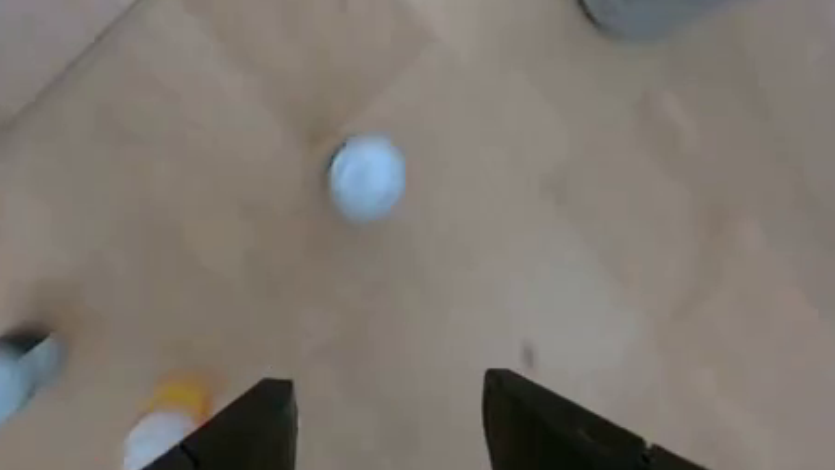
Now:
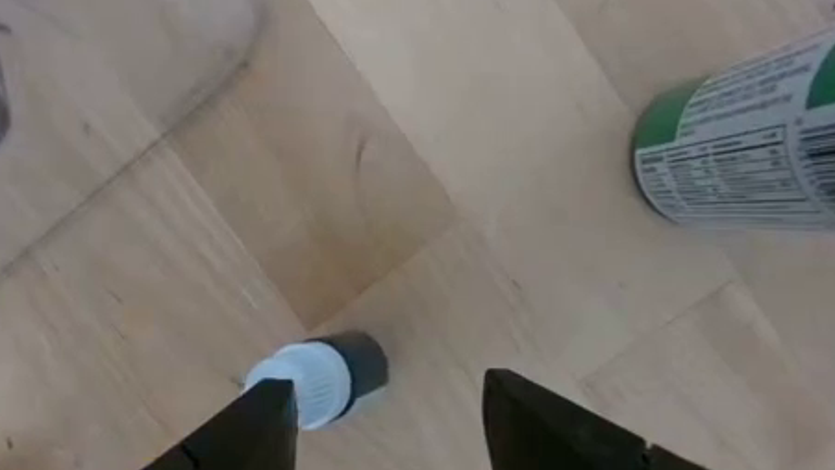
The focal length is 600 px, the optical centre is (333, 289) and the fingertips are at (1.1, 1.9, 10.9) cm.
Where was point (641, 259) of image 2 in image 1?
[585, 70]
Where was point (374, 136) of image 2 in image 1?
out of view
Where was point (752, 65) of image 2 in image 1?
out of view
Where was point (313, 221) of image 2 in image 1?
[306, 55]
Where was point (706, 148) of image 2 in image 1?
out of view
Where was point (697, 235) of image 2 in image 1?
[629, 46]
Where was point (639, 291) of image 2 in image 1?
[585, 99]
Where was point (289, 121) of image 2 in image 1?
out of view
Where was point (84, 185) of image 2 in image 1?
[93, 26]
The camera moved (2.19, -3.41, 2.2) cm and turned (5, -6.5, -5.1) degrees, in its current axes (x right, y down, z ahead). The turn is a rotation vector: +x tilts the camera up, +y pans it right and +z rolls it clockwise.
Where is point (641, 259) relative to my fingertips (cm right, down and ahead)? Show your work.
Same point in image 1: (585, 70)
Lens distortion: small
Without the rotation = (585, 70) rotated by (-5, 6.5, 5.1) degrees = (678, 144)
Parallax in y = 144 - 259 = -115 px
Pixels from centre = 144 - 289 = -145 px
Depth = (focal length * move down - pixels from centre * move ahead) / parallax = (600 * (-3.41) - (-145) * 2.2) / (-115) = (-2046 - (-319)) / (-115) = -1727 / (-115) = 15.0 cm
Right of the camera = (x - centre x) * depth / focal length = (641 - 333) * 15.0 / 600 = 7.7 cm
Down from the camera = (y - centre y) * depth / focal length = (259 - 289) * 15.0 / 600 = -0.8 cm
Offset = (right, down, depth) - fingertips = (7.7, -0.8, 15.0) - (1.1, 1.9, 10.9) = (6.6, -2.7, 4.1) cm
Is that point where the fingertips would close? no
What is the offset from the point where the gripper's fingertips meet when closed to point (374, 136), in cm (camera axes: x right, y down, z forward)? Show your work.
Same point in image 1: out of view, so can't triangulate
Estimated depth ≈ 14.5 cm
Right of the camera = (x - centre x) * depth / focal length = (374 - 333) * 14.5 / 600 = 1.0 cm
Down from the camera = (y - centre y) * depth / focal length = (136 - 289) * 14.5 / 600 = -3.7 cm
Offset = (right, down, depth) - fingertips = (1.0, -3.7, 14.5) - (1.1, 1.9, 10.9) = (-0.1, -5.6, 3.6) cm
Is that point where the fingertips would close? no
